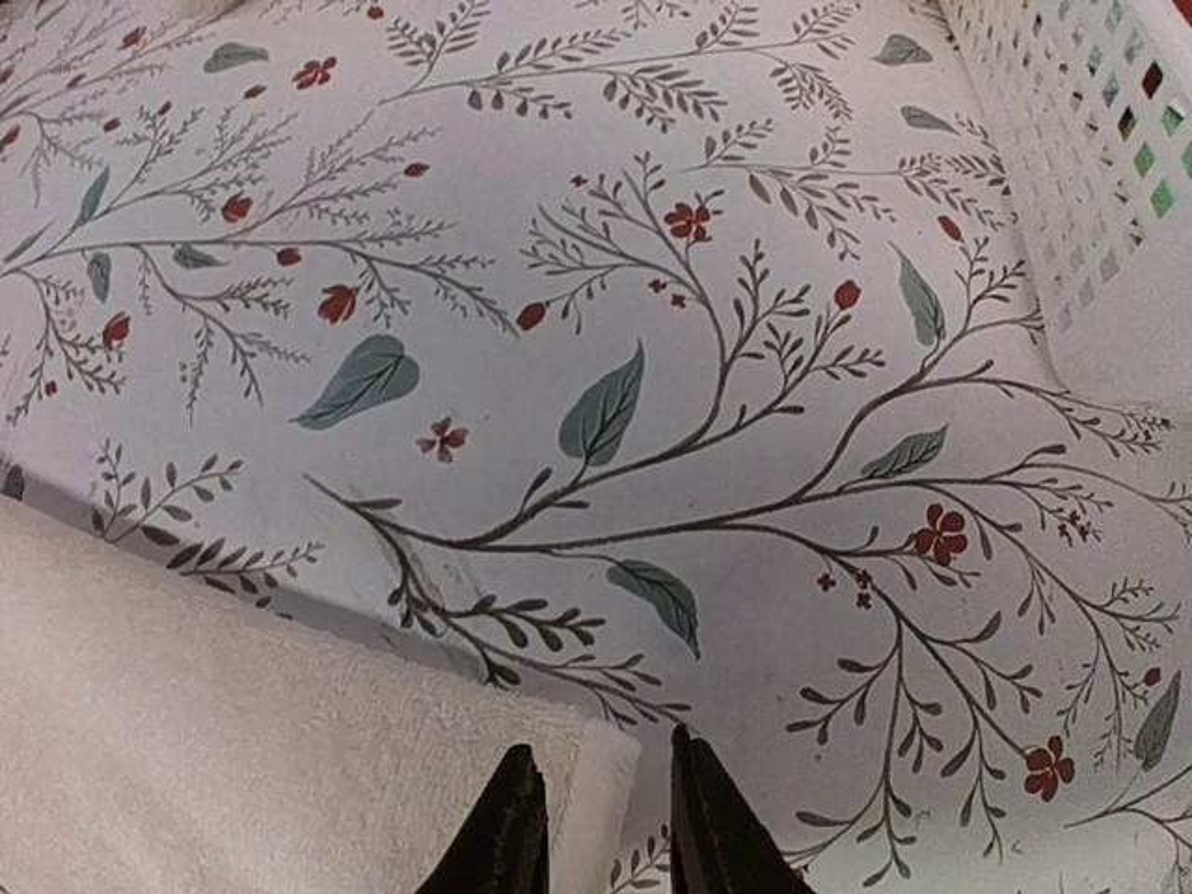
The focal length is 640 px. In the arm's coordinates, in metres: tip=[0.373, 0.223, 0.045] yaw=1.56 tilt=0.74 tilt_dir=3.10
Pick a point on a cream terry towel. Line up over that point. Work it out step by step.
Cream terry towel: pixel (200, 744)
Going straight down, the gripper lands at: (603, 735)
Offset right in the picture: about -0.094 m
Offset up in the picture: about -0.007 m
Picture right, in the arm's axes = (cos(yaw), sin(yaw)) = (cos(1.56), sin(1.56)) = (0.011, 1.000)
Picture up, in the arm's axes = (-sin(yaw), cos(yaw)) = (-1.000, 0.011)
Move = offset right * picture right + offset up * picture up = -0.094 * (0.011, 1.000) + (-0.007) * (-1.000, 0.011) = (0.006, -0.094) m
Target = tip + move = (0.373, 0.223) + (0.006, -0.094) = (0.379, 0.129) m
Distance to move = sqrt(0.006^2 + (-0.094)^2) = 0.094 m
Lined up to begin with (within 0.02 m)? 0.094 >= 0.02, so no
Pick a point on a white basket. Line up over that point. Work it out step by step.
White basket: pixel (1083, 82)
Going straight down, the gripper lands at: (603, 735)
Offset right in the picture: about 0.122 m
Offset up in the picture: about 0.137 m
Picture right, in the arm's axes = (cos(yaw), sin(yaw)) = (cos(1.56), sin(1.56)) = (0.011, 1.000)
Picture up, in the arm's axes = (-sin(yaw), cos(yaw)) = (-1.000, 0.011)
Move = offset right * picture right + offset up * picture up = 0.122 * (0.011, 1.000) + 0.137 * (-1.000, 0.011) = (-0.136, 0.124) m
Target = tip + move = (0.373, 0.223) + (-0.136, 0.124) = (0.237, 0.347) m
Distance to move = sqrt((-0.136)^2 + 0.124^2) = 0.184 m
Lined up to begin with (within 0.02 m)? 0.184 >= 0.02, so no
